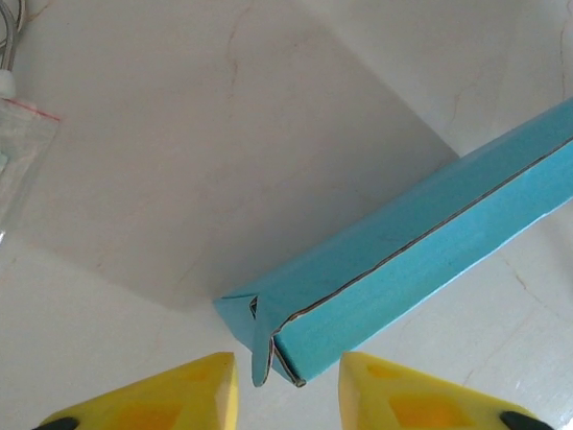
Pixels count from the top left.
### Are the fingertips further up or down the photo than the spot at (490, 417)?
Up.

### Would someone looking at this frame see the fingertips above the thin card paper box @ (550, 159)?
No.

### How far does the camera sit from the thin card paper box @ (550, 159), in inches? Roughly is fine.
6 in.

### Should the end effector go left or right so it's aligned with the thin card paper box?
Right.

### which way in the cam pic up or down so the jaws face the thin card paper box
Up.

